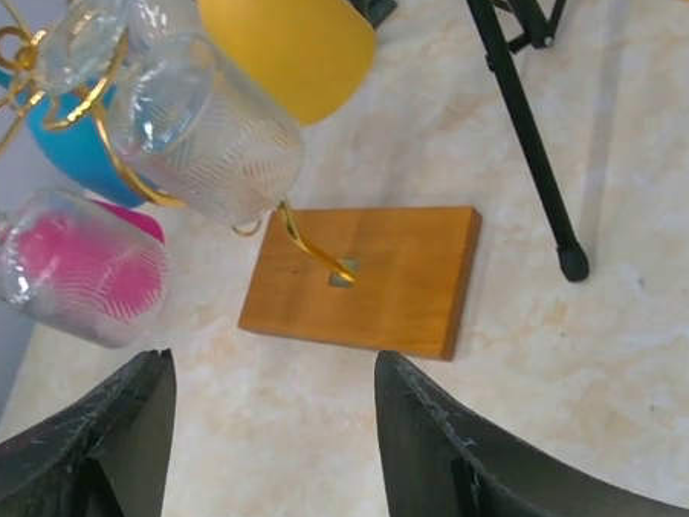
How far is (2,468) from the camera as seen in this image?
0.077 metres

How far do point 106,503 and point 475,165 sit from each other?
0.503 metres

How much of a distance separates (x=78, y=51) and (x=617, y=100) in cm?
40.0

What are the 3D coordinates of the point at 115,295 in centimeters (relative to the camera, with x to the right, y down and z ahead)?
(-11.6, 1.9, 32.4)

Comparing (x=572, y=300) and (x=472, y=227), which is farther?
(x=472, y=227)

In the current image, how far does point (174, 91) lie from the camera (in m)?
0.279

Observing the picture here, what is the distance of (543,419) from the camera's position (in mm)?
451

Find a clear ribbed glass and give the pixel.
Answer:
(207, 130)

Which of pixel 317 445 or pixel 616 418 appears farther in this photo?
pixel 317 445

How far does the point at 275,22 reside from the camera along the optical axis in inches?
14.27

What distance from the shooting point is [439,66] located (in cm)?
62.2

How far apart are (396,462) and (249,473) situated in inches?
18.99

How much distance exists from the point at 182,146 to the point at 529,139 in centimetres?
23.8

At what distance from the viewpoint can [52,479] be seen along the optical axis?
74 millimetres

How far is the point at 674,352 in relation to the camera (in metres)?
0.424

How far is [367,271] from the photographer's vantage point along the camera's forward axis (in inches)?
21.73

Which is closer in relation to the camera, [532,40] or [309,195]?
[532,40]

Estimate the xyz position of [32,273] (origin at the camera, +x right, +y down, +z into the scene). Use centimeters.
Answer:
(-14.6, 0.7, 29.8)
